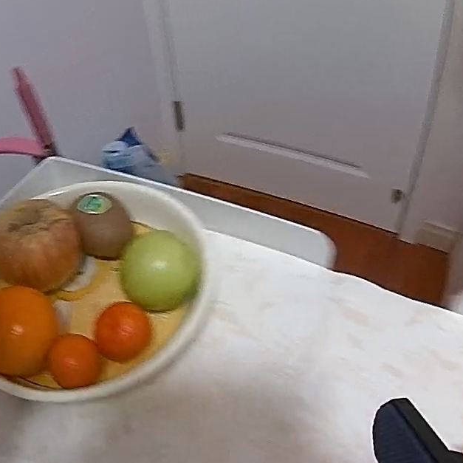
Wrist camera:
Can you estimate how wide the green apple at (159, 268) actually is? (in cm) Round it.
5
camera to the tangerine at (15, 322) distance pls
(in cm) Round it.
27
Tell me how far into the scene the green apple at (159, 268) sits, measured from the camera. (in cm) Round it.
30
